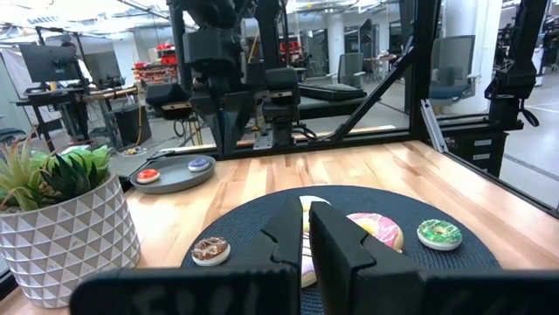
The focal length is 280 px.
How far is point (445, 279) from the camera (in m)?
0.04
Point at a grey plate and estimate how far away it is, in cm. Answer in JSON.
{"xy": [172, 174], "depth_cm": 68.1}
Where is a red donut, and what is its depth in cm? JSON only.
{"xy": [147, 174], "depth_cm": 65.8}
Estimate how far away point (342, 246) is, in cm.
6.9
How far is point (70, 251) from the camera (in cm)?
31.5
